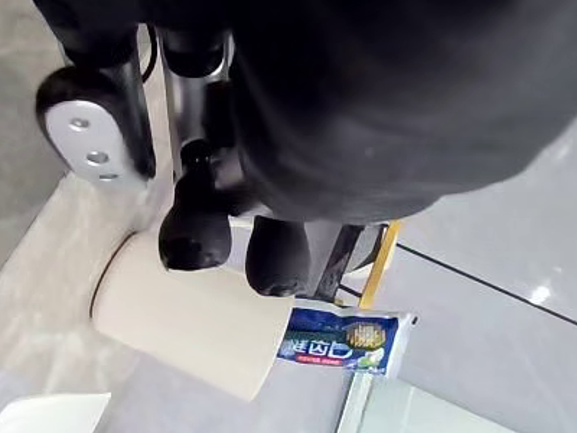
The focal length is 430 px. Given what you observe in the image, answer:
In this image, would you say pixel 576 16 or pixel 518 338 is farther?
pixel 518 338

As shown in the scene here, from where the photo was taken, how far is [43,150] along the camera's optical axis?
0.545 feet

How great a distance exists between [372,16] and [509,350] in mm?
747

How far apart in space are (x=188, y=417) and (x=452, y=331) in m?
0.403

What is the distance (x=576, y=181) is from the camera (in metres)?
0.748

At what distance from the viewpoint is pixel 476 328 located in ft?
2.226

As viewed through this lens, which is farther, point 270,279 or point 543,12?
point 270,279

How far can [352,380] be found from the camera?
62.0 cm

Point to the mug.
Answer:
(194, 324)

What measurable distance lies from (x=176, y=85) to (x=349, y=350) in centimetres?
22.1

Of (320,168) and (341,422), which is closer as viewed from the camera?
(320,168)

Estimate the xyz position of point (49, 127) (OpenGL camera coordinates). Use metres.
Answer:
(-0.052, 0.019, -0.091)

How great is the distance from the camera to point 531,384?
2.208 feet

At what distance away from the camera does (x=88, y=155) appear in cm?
10.2

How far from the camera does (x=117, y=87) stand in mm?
88

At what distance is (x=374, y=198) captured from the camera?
0.253ft

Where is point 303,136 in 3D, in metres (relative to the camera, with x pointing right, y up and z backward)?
(0.002, 0.012, -0.066)
